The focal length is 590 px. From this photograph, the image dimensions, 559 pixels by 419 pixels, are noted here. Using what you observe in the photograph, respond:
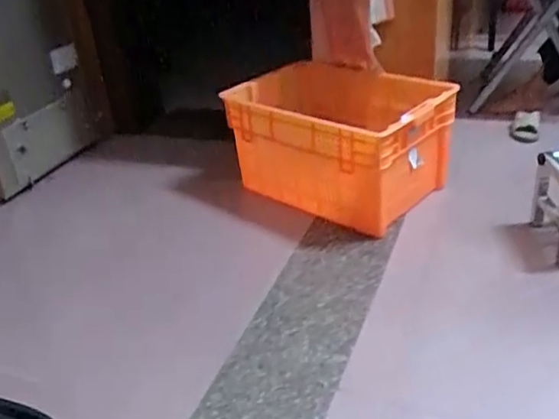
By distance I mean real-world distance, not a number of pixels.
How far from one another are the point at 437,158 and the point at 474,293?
0.439 m

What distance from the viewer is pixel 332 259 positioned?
1.521 m

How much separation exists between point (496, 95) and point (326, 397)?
1.749 metres

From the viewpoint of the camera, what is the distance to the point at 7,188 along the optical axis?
2.122 metres

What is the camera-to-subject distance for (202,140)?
6.745 ft

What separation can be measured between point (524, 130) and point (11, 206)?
6.056 feet

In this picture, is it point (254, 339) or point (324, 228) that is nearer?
point (254, 339)

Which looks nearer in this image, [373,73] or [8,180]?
[373,73]

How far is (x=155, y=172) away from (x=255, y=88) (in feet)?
2.347

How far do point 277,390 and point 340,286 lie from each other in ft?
1.204

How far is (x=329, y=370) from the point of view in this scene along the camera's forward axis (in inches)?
46.51

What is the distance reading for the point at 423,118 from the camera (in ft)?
5.255

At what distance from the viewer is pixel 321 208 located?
1770 millimetres

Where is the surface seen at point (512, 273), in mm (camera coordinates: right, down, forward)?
(567, 155, 1433)

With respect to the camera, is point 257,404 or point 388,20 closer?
point 257,404

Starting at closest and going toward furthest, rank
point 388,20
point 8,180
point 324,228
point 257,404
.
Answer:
1. point 257,404
2. point 324,228
3. point 388,20
4. point 8,180

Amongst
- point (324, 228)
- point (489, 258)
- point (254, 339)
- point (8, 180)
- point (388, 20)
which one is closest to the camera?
point (254, 339)

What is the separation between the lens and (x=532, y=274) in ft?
4.703

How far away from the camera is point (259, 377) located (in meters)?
1.201

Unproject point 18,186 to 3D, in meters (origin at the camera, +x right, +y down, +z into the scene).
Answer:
(-0.939, -0.081, 2.124)

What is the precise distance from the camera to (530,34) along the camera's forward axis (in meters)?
2.249

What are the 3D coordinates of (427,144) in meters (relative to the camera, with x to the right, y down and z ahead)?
(0.404, -0.177, 1.615)

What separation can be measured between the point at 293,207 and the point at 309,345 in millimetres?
705
